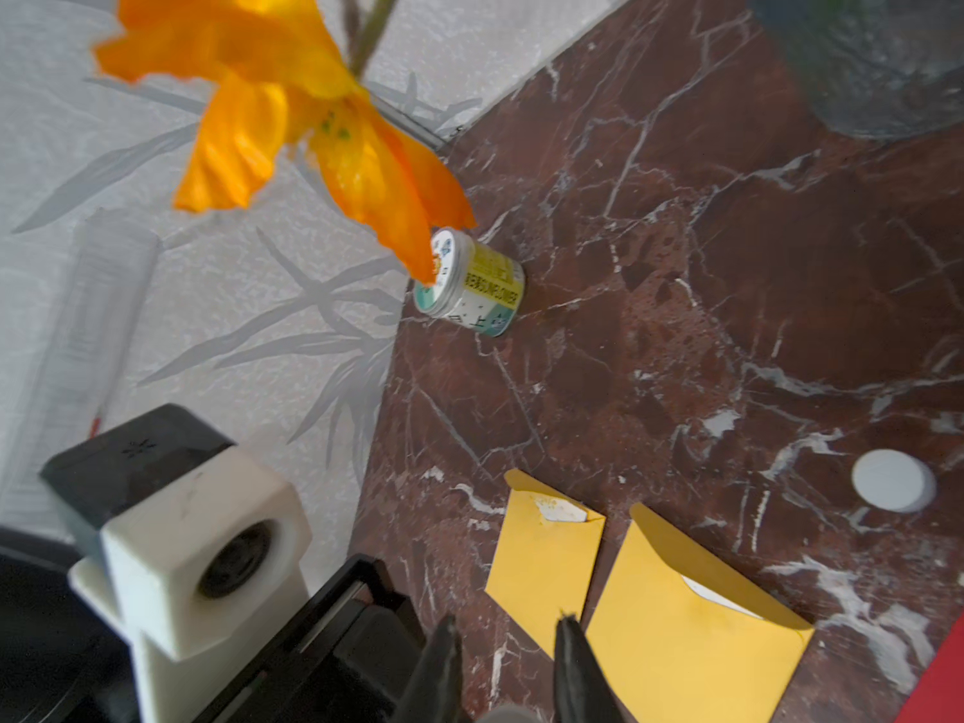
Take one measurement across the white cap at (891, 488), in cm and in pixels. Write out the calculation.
Physical size ≈ 2.3 cm
Edges: (886, 509), (901, 452)
Apparent size = √((901 − 886)² + (509 − 452)²) = 59 px
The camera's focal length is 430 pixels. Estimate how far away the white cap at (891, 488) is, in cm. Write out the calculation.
Distance from the camera = focal length × physical size / apparent size = 430 × 2.3 / 59 = 16.8 cm
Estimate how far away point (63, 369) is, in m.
0.523
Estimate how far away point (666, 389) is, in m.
0.300
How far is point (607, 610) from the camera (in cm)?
29.9
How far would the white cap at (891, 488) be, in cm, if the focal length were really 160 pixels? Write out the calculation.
Distance from the camera = focal length × physical size / apparent size = 160 × 2.3 / 59 = 6.2 cm
